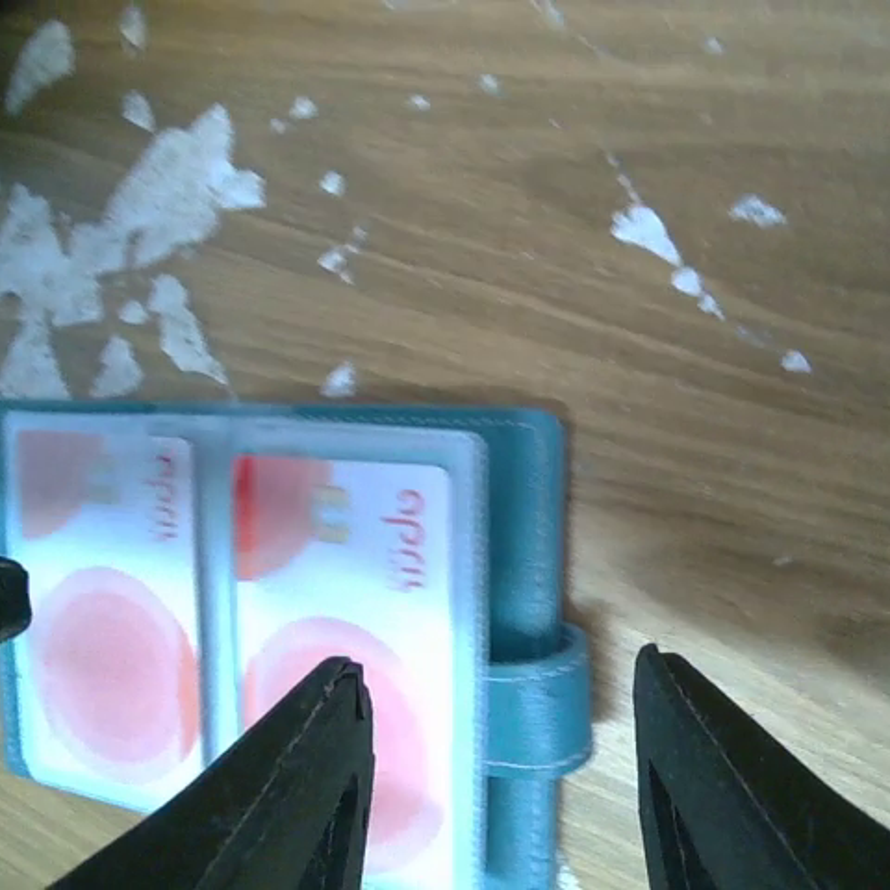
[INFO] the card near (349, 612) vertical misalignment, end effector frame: 2.0 centimeters down
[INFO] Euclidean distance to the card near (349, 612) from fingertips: 5.6 centimeters
